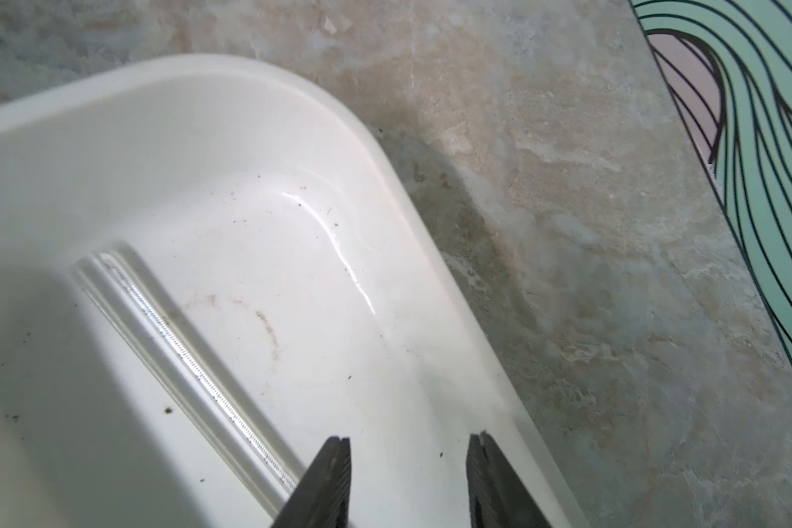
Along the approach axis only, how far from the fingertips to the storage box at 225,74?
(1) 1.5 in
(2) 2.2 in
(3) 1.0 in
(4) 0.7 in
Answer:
2
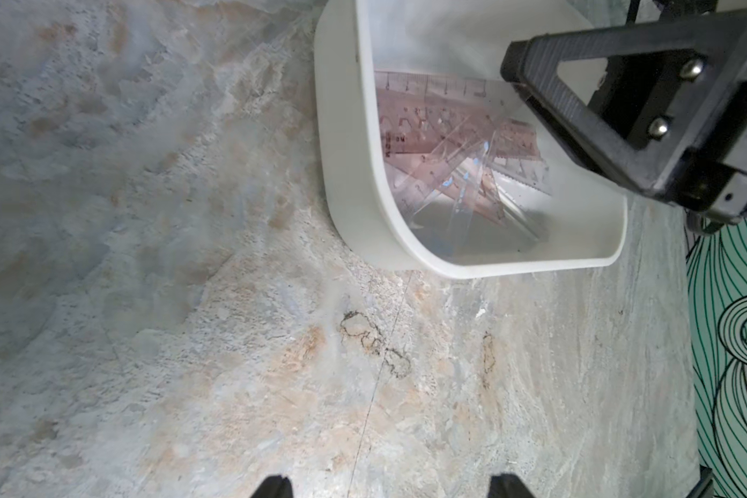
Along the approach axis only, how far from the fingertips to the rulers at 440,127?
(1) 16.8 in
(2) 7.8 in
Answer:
2
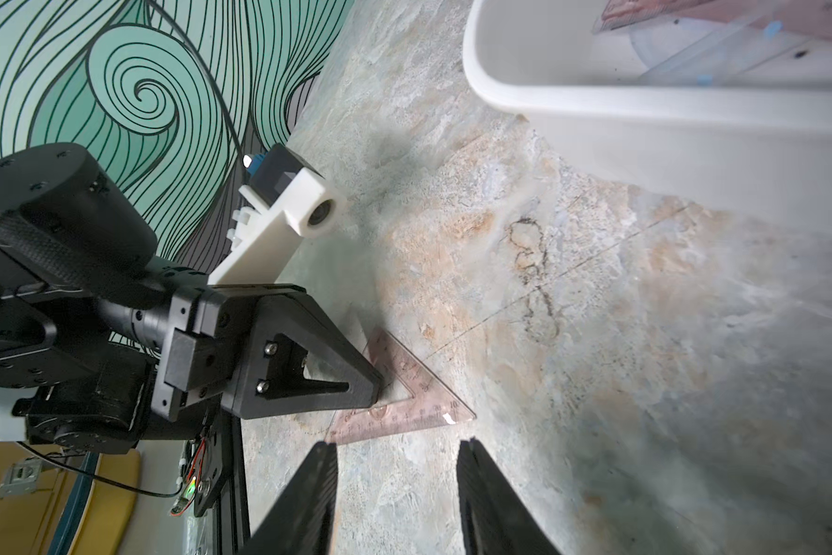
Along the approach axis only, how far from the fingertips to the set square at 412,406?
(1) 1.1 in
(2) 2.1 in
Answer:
2
